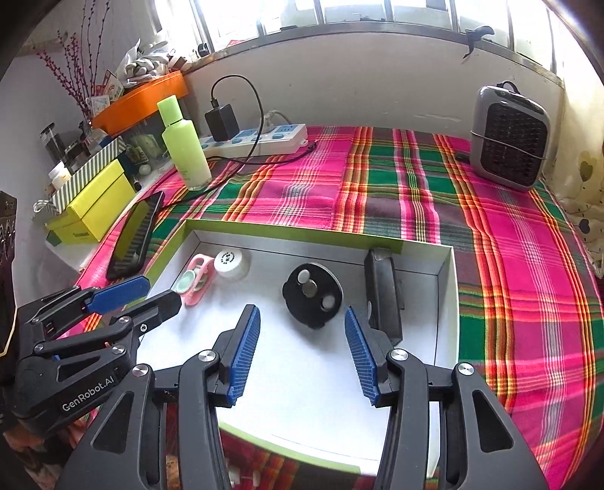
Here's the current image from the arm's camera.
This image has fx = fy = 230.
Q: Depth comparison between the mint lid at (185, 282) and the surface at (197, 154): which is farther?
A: The surface at (197, 154), it's more distant.
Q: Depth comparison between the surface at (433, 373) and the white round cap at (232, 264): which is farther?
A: The white round cap at (232, 264), it's more distant.
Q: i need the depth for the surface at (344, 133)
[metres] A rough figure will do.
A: Somewhere near 0.37 metres.
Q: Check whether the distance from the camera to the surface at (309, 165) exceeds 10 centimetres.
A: Yes
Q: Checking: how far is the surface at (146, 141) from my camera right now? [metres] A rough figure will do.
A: Approximately 0.41 metres.
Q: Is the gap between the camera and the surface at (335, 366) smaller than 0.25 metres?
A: Yes
